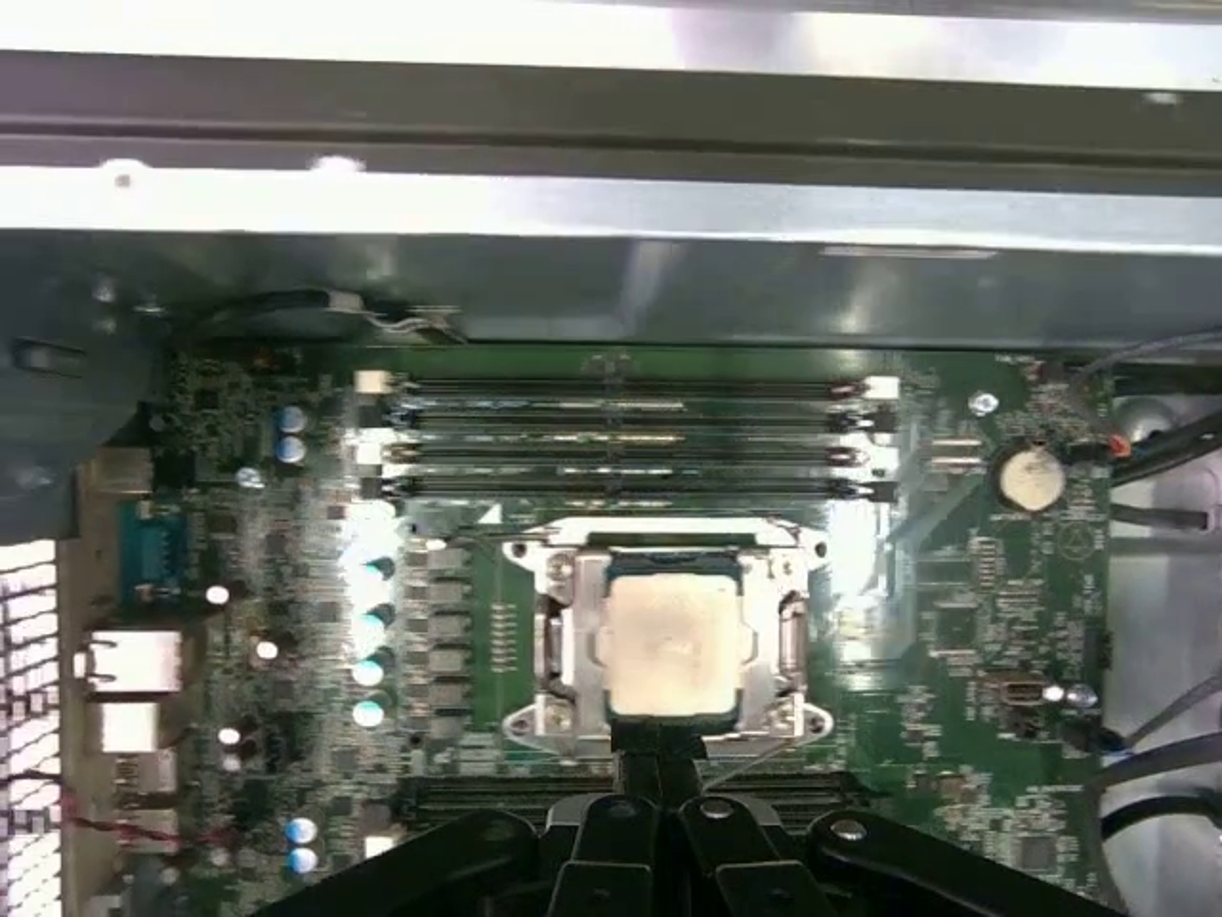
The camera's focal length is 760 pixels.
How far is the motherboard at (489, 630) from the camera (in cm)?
23.2
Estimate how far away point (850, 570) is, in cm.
24.4
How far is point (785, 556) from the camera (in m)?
0.238
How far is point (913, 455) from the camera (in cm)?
24.4
